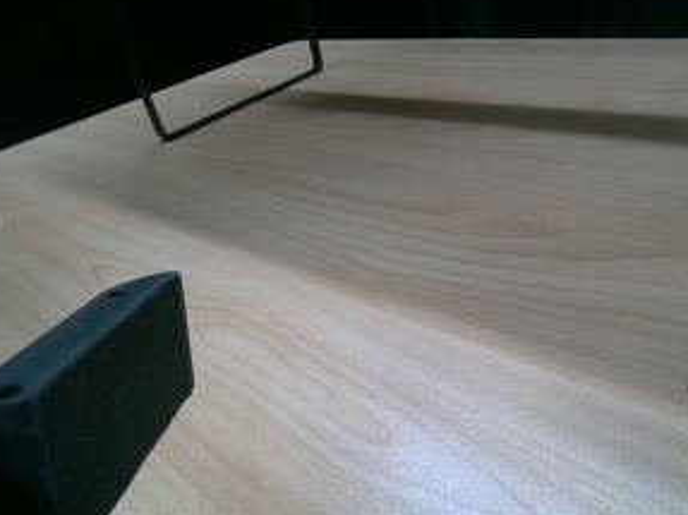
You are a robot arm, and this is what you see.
The offset in depth of the surface at (x=317, y=465) relative to the surface at (x=147, y=293) is 111 mm.
The camera is separated from the surface at (x=624, y=267) by 251 mm.
Looking through the camera, the surface at (x=466, y=441) is about 187 mm away.
For the surface at (x=396, y=113) versus the surface at (x=475, y=305), closer to the camera is the surface at (x=475, y=305).
From the viewpoint of this photo, the surface at (x=274, y=176) is 430 mm away.
A straight line from the surface at (x=624, y=267) to the surface at (x=475, y=305) would be 79 mm long.
The surface at (x=274, y=176) lies at a distance from the surface at (x=396, y=113) of about 153 mm.
